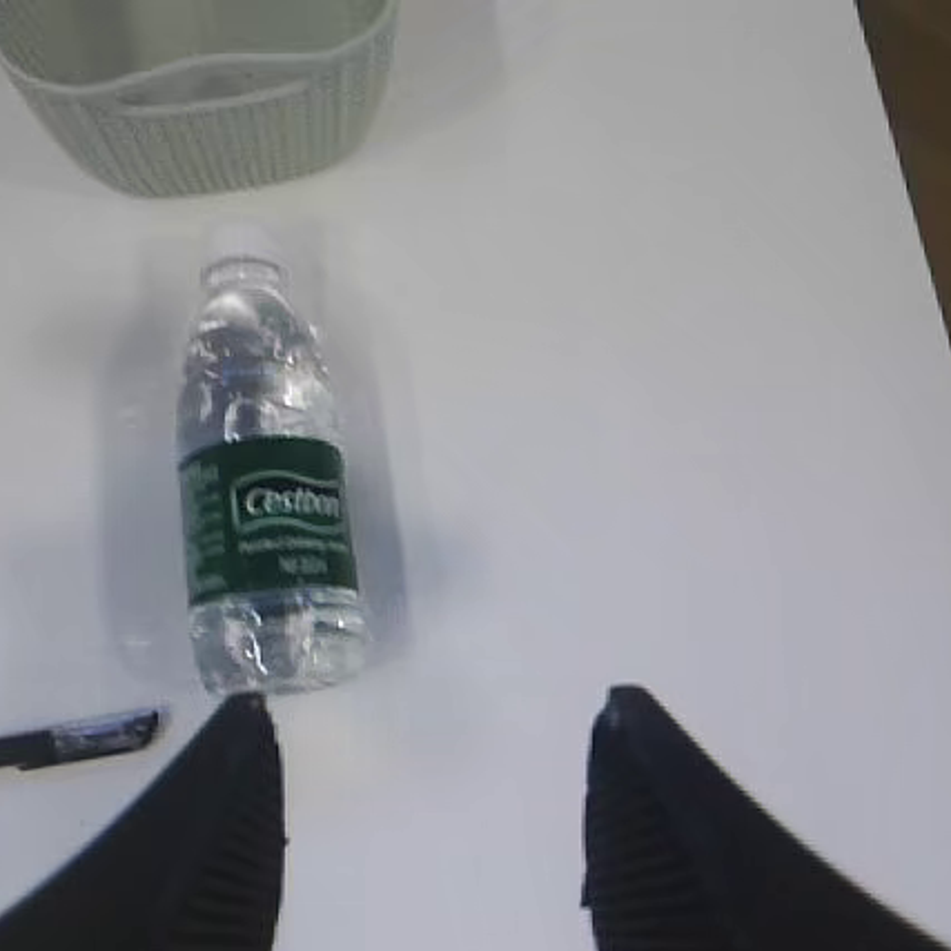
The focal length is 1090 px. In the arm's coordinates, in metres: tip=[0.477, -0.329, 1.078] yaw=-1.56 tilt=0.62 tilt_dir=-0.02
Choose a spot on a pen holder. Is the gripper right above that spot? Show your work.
Pen holder: at (177, 99)
Going straight down, the gripper lands at: (397, 713)
Error right in the picture ≈ -0.079 m
Error up in the picture ≈ 0.217 m
Picture right, in the arm's axes = (cos(yaw), sin(yaw)) = (cos(-1.56), sin(-1.56)) = (0.011, -1.000)
Picture up, in the arm's axes = (-sin(yaw), cos(yaw)) = (1.000, 0.011)
Move = error right × picture right + error up × picture up = -0.079 × (0.011, -1.000) + 0.217 × (1.000, 0.011) = (0.216, 0.081) m
New position = tip + move = (0.477, -0.329) + (0.216, 0.081) = (0.693, -0.248) m
Length of the move = √(0.216² + 0.081²) = 0.231 m
Lined up (within 0.02 m)? 0.231 ≥ 0.02, so no
